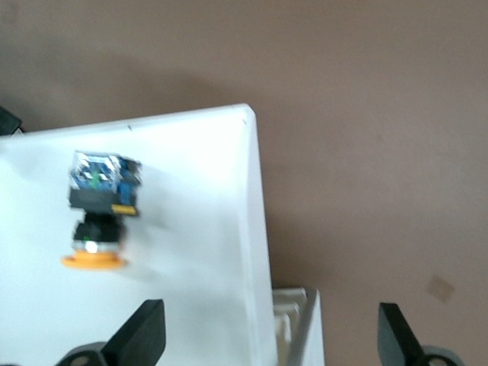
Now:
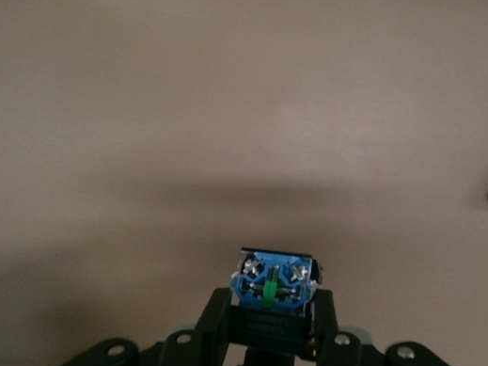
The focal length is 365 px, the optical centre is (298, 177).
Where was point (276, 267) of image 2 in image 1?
moved
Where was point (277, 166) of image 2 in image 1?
[481, 143]
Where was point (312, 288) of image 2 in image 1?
on the gripper
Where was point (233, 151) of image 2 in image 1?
[441, 119]
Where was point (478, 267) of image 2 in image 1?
out of view
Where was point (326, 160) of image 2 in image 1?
out of view
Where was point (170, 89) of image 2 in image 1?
[397, 46]
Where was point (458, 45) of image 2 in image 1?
out of view
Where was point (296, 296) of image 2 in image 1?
moved
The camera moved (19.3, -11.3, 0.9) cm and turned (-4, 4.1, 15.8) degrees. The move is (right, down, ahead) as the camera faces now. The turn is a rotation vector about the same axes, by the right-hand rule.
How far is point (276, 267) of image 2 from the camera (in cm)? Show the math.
Match in image 1: it moved, so can't triangulate
Estimated depth: about 16.1 cm
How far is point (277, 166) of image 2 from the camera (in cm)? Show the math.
Match in image 1: (481, 143)
Lens distortion: small
Without the rotation = (481, 143) rotated by (4, -4.1, -15.8) degrees = (433, 75)
Disparity in x = 433 - 277 = 156 px
Pixels from centre = 433 - 298 = 135 px
Depth = (focal length * move right - pixels from centre * move ahead) / disparity = (365 * 19.3 - 135 * 0.9) / 156 = (7044.5 - 121.5) / 156 = 6923 / 156 = 44.4 cm
